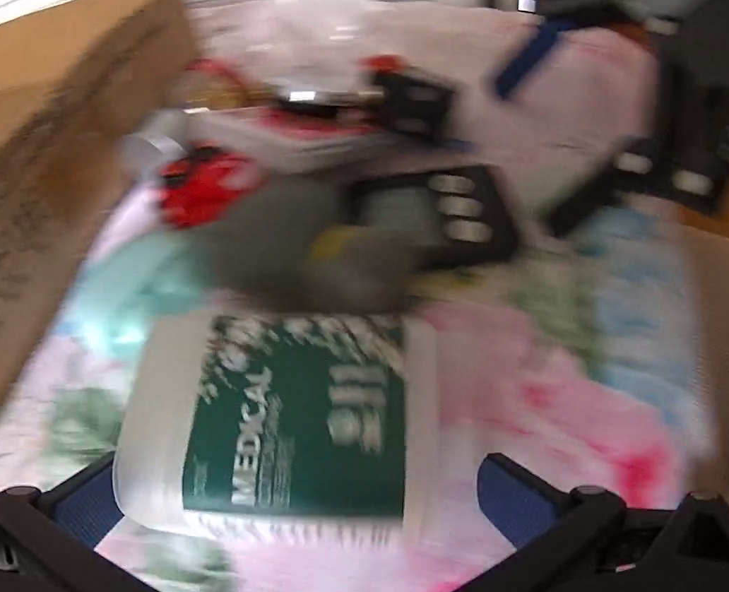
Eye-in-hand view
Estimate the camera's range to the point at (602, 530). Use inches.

The image puts the point at (602, 530) at a depth of 3.1 inches.

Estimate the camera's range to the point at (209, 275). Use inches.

The image puts the point at (209, 275) at a depth of 6.9 inches.

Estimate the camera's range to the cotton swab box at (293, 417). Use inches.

The image puts the cotton swab box at (293, 417) at a depth of 5.0 inches.

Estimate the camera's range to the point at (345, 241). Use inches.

The image puts the point at (345, 241) at a depth of 6.7 inches.

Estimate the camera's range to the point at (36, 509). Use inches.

The image puts the point at (36, 509) at a depth of 3.0 inches.

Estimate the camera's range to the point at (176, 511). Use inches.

The image puts the point at (176, 511) at a depth of 4.4 inches.

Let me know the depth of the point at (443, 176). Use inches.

The image puts the point at (443, 176) at a depth of 8.9 inches.

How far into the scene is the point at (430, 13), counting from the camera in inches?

The point at (430, 13) lies at roughly 13.7 inches from the camera.

